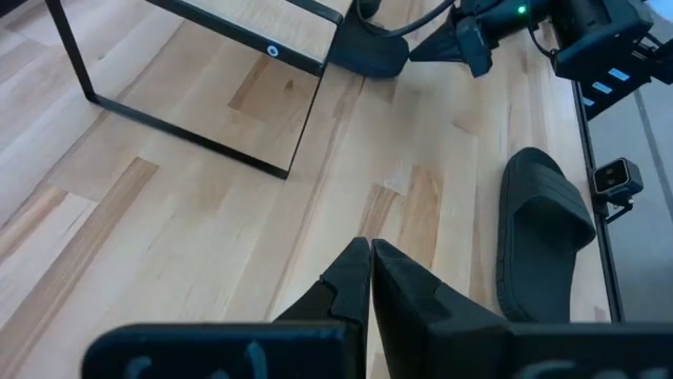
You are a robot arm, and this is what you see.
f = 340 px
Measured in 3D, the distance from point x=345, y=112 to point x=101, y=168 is 9.5 inches.
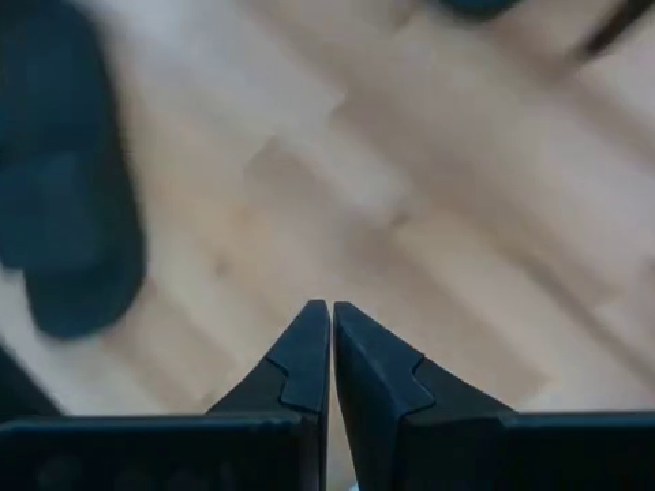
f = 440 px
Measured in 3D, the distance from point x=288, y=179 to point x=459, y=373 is 6.2 inches.
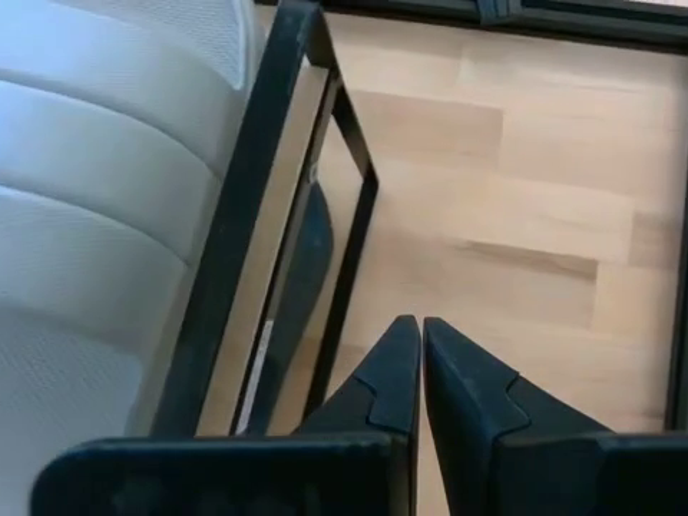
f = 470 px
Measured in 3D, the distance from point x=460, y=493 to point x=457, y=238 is 9.0 inches.
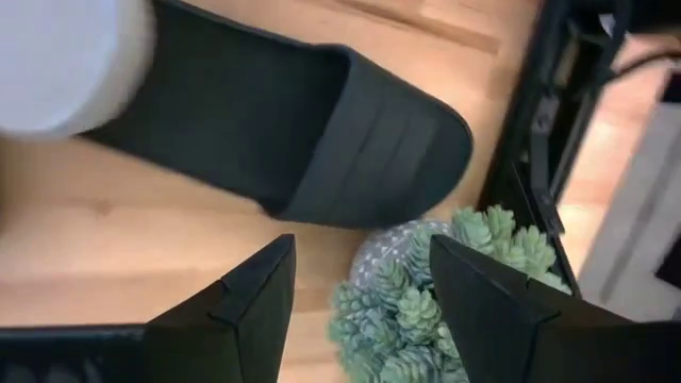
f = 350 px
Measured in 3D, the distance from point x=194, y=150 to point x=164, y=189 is 1.1 inches.
